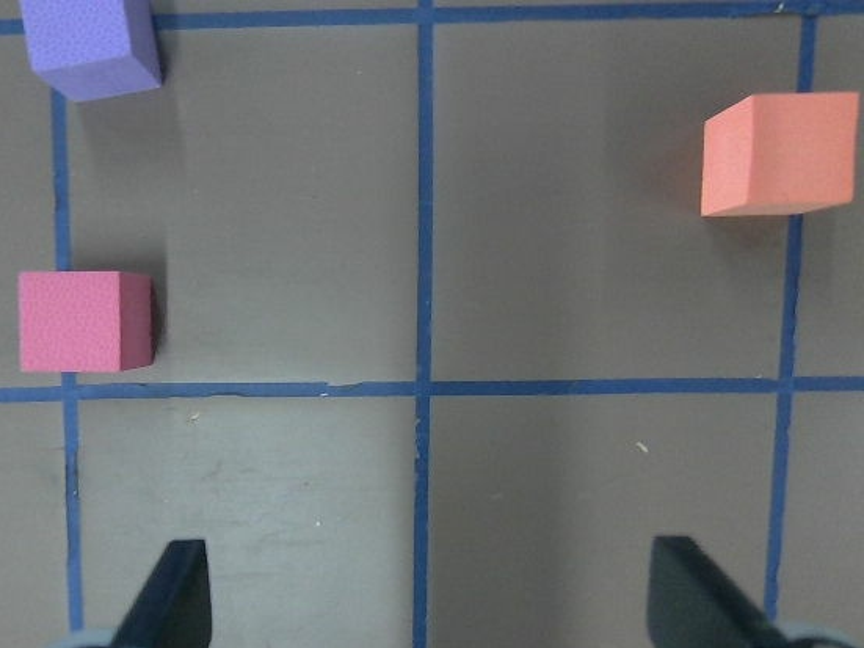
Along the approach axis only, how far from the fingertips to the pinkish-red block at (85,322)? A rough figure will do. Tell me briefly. Looks like 282 millimetres.
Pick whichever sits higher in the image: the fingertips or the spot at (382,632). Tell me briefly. In the image, the fingertips appear higher than the spot at (382,632).
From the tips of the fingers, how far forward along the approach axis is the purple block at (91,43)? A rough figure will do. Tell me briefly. The purple block at (91,43) is 290 millimetres ahead.
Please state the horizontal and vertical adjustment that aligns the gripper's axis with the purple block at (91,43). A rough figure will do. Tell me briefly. Shift 178 millimetres left and 169 millimetres up.
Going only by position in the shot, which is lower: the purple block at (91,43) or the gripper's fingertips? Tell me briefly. The gripper's fingertips are lower in the shot.
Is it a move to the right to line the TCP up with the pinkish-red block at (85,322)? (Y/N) N
